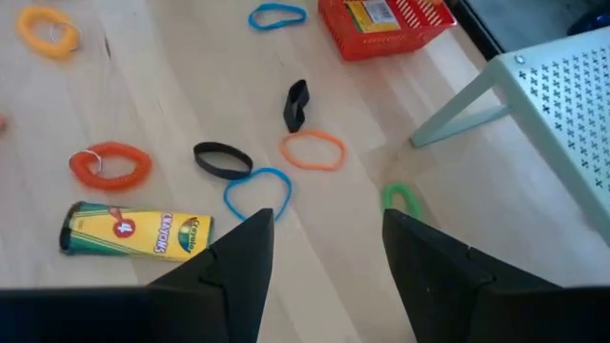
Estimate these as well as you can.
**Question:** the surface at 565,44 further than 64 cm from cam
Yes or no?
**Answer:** no

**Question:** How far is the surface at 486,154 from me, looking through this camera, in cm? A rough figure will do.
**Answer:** 39 cm

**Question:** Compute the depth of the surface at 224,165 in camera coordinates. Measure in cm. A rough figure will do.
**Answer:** 29 cm

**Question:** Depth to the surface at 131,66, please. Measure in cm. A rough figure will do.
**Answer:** 30 cm

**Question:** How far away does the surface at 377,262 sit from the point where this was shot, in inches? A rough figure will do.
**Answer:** 12 in

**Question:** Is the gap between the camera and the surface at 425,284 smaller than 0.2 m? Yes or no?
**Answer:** yes

